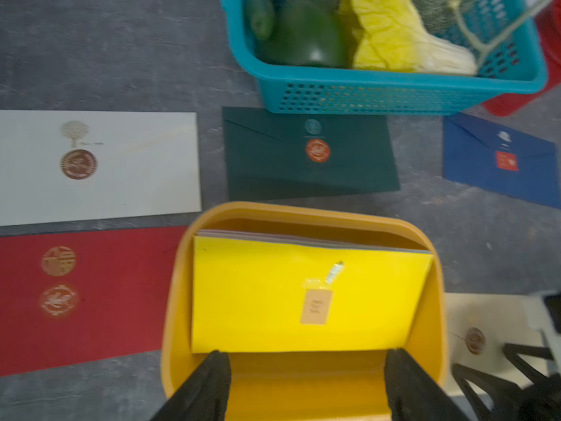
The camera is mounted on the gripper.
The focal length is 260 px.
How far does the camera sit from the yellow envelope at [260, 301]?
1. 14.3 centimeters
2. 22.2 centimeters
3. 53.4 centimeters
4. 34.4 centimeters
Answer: 2
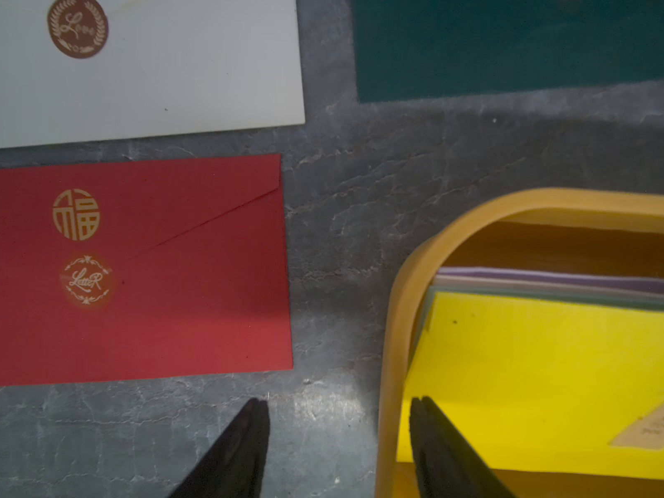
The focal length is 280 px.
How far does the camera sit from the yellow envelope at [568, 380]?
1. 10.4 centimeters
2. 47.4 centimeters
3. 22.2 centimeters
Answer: 1
